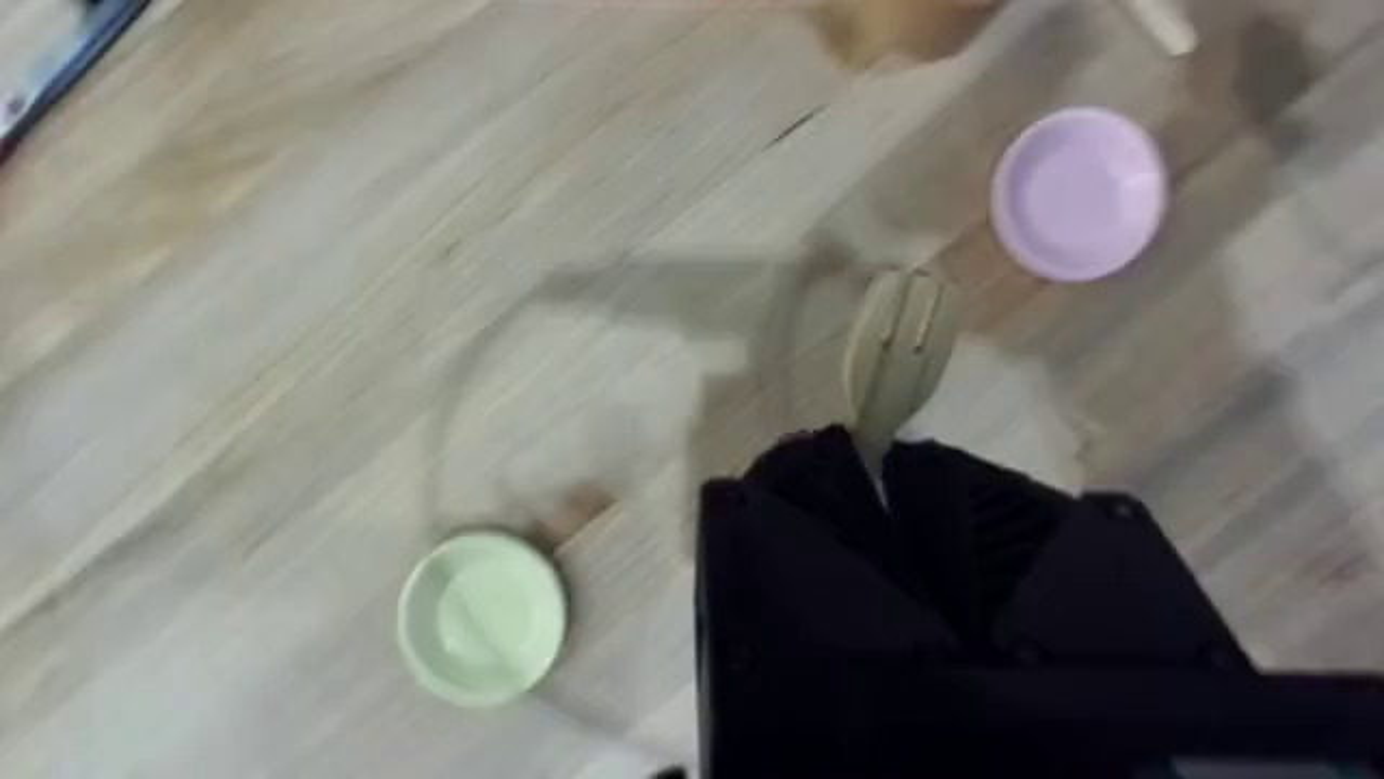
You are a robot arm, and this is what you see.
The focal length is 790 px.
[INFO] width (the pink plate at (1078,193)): 8.2 centimetres
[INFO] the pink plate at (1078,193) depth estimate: 37.4 centimetres
